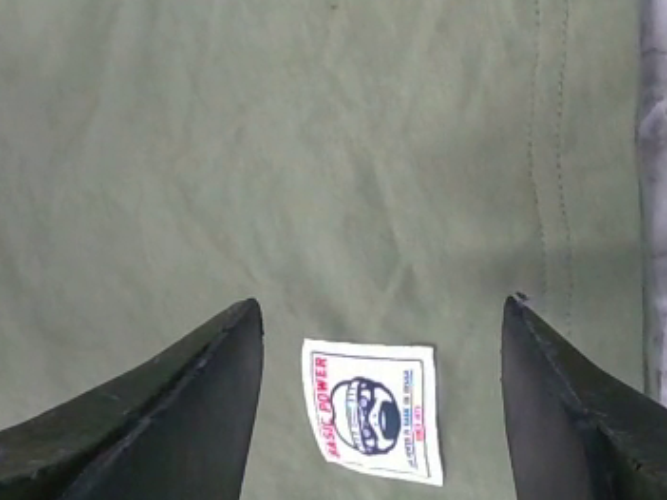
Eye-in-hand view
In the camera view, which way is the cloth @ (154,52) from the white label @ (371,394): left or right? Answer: left
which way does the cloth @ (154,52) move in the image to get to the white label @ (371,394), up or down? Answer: down
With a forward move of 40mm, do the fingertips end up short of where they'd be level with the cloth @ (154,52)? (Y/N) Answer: Y
